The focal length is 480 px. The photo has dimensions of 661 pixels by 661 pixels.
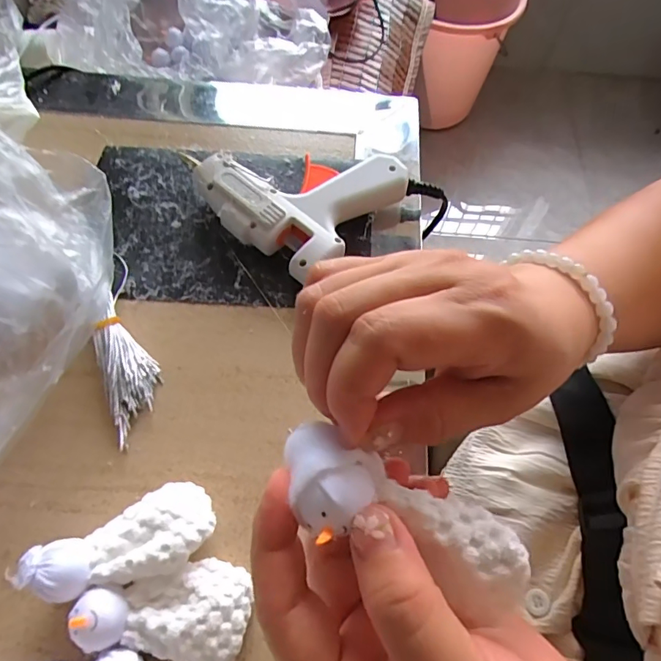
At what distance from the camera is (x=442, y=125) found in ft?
4.50

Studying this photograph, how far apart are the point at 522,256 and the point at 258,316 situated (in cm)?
15.7

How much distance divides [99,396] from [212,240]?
123 millimetres

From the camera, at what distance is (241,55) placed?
2.042ft

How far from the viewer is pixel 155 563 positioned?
0.21 meters

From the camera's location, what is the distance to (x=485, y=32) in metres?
1.09

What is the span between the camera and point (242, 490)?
0.25 metres

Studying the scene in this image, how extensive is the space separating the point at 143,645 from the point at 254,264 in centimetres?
21.3

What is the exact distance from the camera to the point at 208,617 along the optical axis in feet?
0.68

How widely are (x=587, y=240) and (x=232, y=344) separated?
0.20 m

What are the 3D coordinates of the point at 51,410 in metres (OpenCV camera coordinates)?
(-0.159, 0.046, 0.271)

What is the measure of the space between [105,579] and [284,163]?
286 millimetres

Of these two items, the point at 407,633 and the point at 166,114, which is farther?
the point at 166,114

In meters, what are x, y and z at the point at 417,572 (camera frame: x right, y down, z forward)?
(0.024, 0.067, 0.132)

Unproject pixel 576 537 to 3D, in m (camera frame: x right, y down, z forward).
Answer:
(0.136, 0.114, 0.264)

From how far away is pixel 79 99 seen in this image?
15.16 inches

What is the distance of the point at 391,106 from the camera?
40.0cm

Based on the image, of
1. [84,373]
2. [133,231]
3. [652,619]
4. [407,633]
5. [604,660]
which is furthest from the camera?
[133,231]

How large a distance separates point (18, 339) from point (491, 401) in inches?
9.73

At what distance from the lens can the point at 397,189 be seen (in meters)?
0.33

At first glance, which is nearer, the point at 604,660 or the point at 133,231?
the point at 604,660

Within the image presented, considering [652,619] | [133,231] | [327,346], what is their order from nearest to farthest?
[327,346] < [652,619] < [133,231]

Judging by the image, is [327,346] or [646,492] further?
[646,492]
